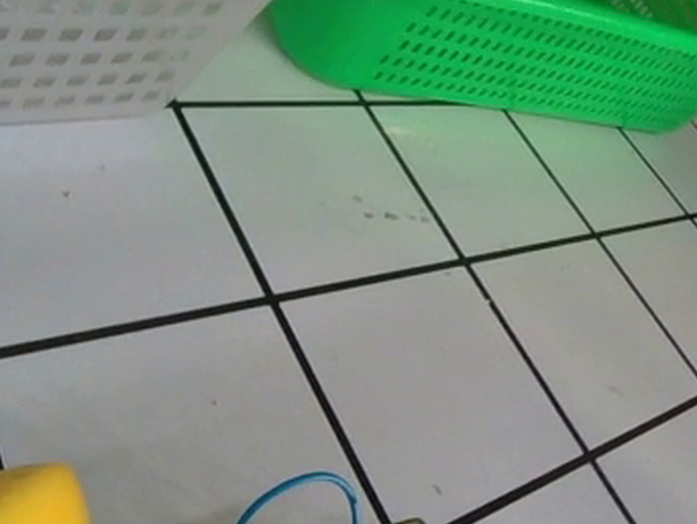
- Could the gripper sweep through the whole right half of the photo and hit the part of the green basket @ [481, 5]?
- yes
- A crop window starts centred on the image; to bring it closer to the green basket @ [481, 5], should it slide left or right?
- right
